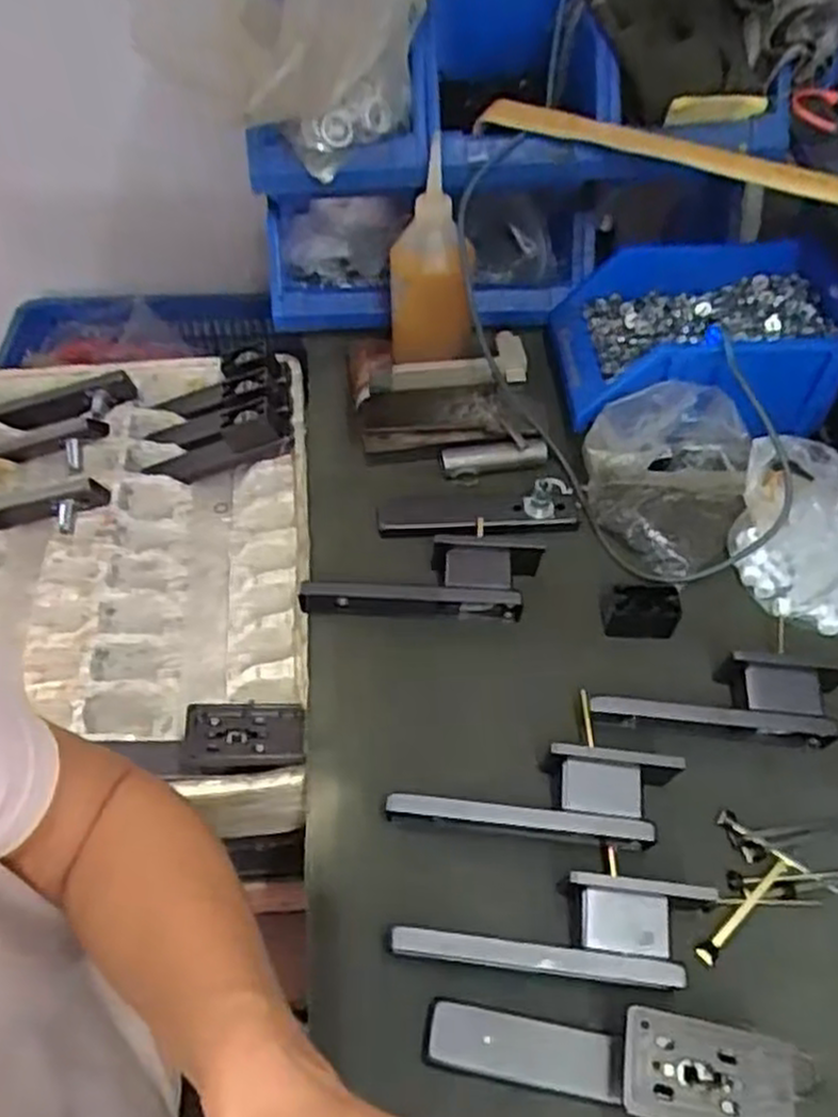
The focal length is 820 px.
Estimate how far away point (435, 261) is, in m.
0.69
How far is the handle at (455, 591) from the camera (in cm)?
63.5
